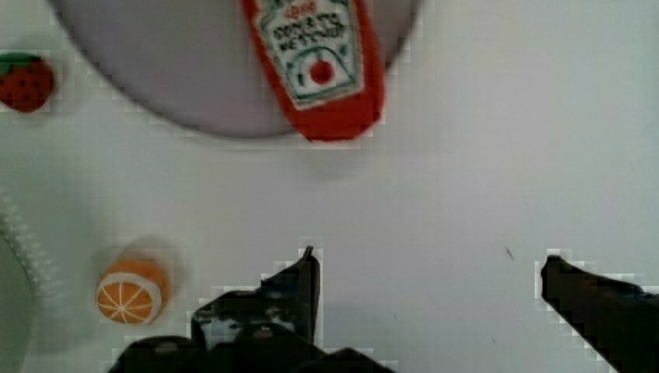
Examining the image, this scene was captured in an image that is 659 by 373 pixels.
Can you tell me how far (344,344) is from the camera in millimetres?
314

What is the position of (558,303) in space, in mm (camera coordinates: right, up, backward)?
(71, -39, -154)

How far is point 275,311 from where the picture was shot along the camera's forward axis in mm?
114

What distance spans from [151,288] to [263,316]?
8.59 inches

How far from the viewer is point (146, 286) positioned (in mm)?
302

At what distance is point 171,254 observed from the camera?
32.7 centimetres

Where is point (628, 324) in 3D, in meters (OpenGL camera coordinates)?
(0.075, -0.037, -0.124)

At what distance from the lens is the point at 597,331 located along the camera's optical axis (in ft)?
0.453

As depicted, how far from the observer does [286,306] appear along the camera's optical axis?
4.58 inches

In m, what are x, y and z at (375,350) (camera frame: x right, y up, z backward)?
(0.025, -0.110, -0.314)

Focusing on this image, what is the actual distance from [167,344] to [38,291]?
0.952 feet

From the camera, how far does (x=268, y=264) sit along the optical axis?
325 millimetres

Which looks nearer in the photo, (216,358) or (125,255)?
(216,358)

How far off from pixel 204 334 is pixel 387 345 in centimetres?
22.8

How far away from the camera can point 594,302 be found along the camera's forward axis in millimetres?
138

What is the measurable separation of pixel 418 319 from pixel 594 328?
18.0 cm

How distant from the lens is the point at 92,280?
0.327 m

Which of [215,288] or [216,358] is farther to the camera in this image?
[215,288]

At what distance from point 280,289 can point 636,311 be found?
0.091 meters
